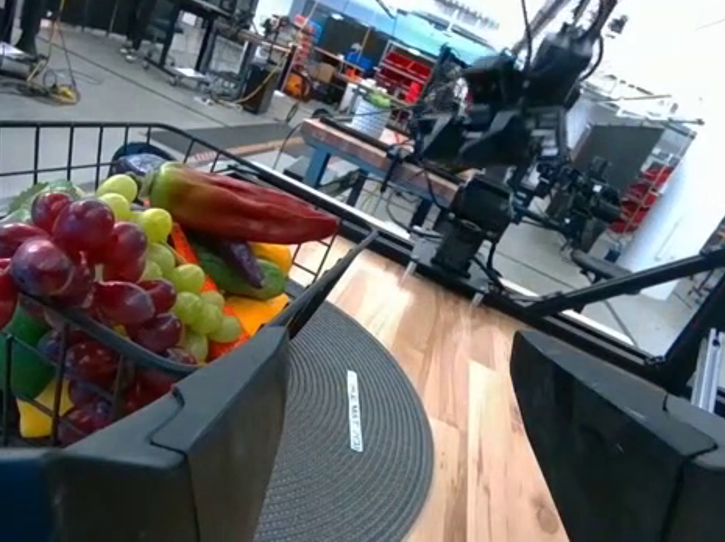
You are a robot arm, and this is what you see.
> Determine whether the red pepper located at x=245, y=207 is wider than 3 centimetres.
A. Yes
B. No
A
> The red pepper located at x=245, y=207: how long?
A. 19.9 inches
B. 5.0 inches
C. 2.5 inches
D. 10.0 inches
B
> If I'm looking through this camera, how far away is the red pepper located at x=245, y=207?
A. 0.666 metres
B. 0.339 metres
B
